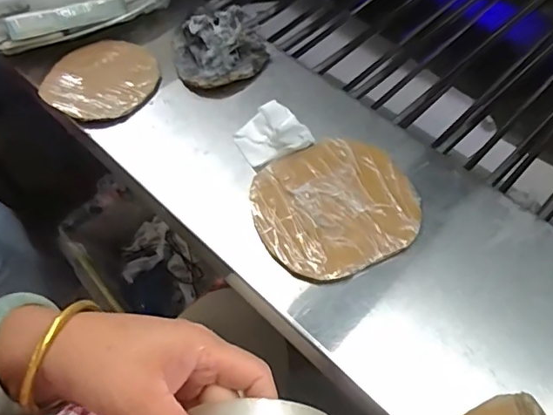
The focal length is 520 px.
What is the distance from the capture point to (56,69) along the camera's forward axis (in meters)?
0.633

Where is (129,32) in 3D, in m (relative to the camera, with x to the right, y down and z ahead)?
(-0.187, -0.223, 0.678)

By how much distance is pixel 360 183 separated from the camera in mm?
508

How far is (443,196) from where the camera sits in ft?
1.676

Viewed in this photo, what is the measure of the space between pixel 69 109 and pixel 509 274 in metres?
0.483

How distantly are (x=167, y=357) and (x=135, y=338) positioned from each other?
0.019 metres

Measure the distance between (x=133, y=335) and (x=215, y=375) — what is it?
0.158ft

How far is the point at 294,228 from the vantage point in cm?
48.7

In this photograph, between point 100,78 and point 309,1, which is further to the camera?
point 309,1

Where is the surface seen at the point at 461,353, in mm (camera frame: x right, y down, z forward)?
(153, 121, 423)

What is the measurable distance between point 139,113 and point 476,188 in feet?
1.226

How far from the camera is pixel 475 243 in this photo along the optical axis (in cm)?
47.8

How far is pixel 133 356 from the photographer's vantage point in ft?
0.847

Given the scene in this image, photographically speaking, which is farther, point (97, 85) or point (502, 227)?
point (97, 85)

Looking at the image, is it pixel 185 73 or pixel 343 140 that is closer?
pixel 343 140

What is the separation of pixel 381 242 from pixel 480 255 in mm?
93

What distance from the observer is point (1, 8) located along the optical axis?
64.9 centimetres

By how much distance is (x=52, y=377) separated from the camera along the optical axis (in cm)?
26.2

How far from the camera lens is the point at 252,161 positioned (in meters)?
0.541

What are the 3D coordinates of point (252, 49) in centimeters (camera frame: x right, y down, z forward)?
(-2.8, -19.3, 64.2)

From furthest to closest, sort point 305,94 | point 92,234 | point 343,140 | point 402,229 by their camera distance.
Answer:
point 92,234 > point 305,94 > point 343,140 > point 402,229

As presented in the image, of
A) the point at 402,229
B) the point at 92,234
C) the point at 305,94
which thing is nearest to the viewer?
the point at 402,229

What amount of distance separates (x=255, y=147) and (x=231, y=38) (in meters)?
0.140
